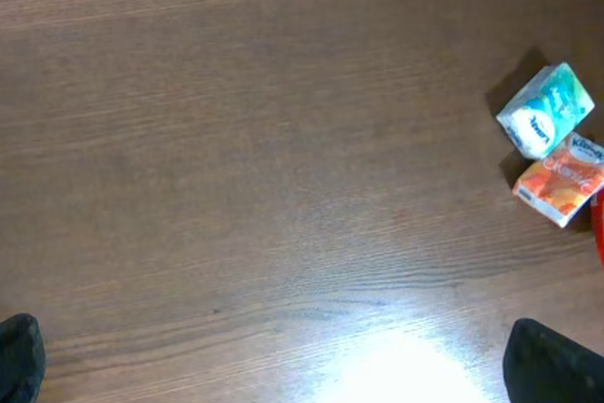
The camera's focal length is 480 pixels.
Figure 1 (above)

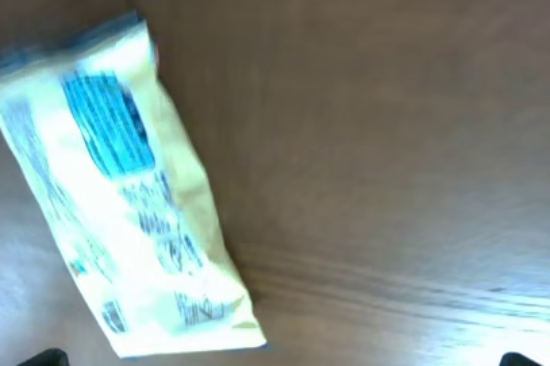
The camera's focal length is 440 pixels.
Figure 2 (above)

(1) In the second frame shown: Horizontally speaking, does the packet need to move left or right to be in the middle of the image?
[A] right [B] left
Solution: [A] right
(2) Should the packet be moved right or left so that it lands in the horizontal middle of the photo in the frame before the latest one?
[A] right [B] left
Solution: [B] left
